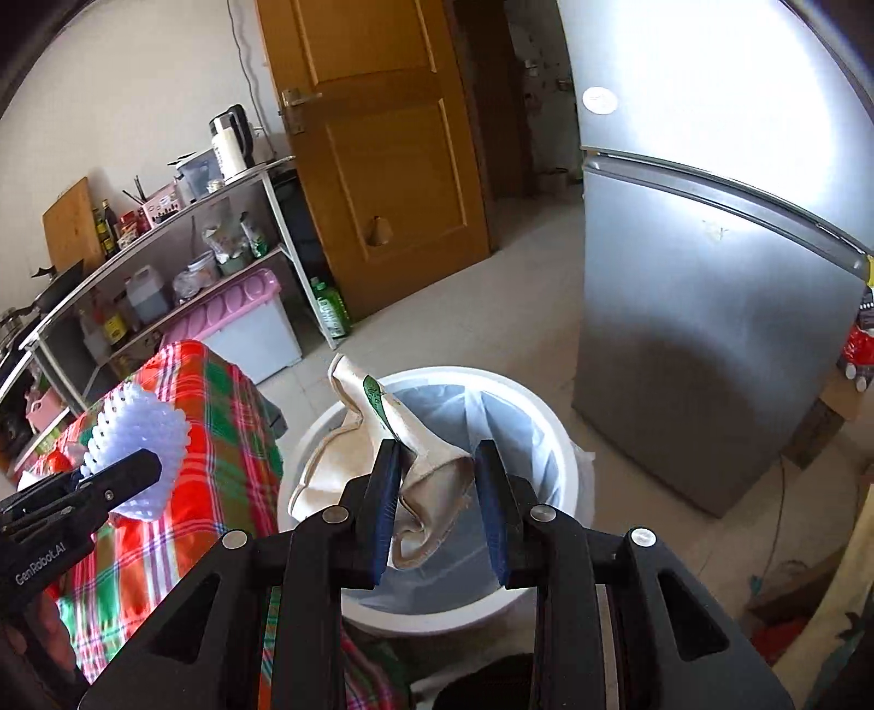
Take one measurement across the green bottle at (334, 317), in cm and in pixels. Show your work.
Physical size ≈ 22.4 cm
Endpoints: (322, 281), (342, 337)
Size in the image = √((342 − 322)² + (337 − 281)²) = 59 px
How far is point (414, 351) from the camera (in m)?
1.14
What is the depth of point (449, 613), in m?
0.16
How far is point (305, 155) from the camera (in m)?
0.91
